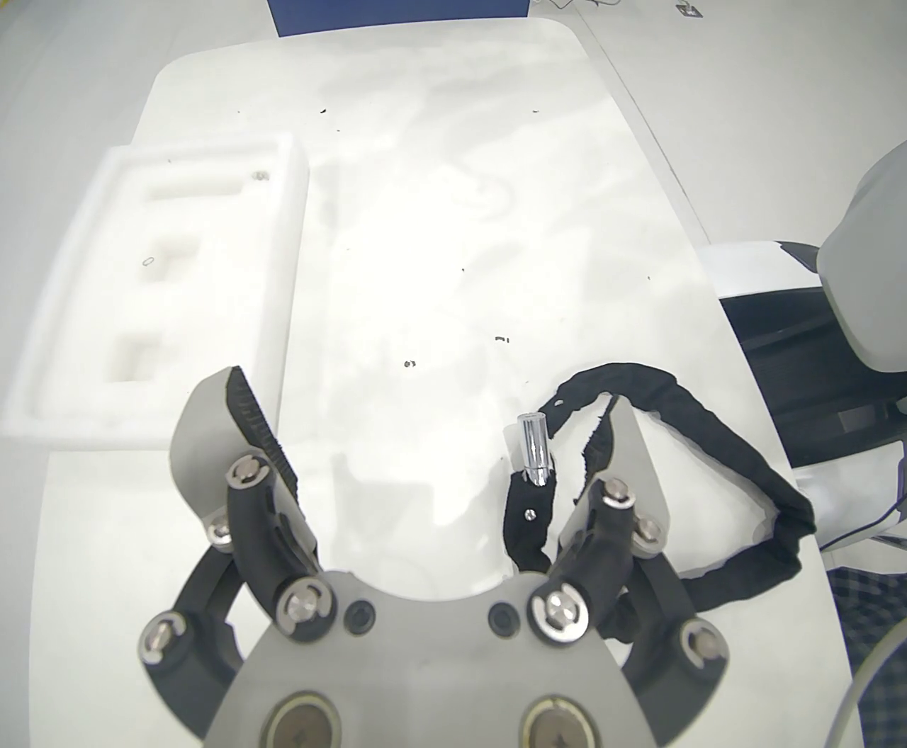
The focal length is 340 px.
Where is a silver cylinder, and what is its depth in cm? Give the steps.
Pixel: (533, 427)
Edges: (531, 413), (539, 486)
Apparent size = sqrt((539 - 531)^2 + (486 - 413)^2) = 73 px
Actual size ≈ 4.9 cm
Depth = focal length * actual size / apparent size = 340 * 4.9 / 73 = 22.8 cm
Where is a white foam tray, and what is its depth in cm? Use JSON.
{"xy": [171, 281], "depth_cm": 27.4}
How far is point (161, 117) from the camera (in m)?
0.39
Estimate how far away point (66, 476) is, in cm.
24.7
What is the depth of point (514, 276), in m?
0.31
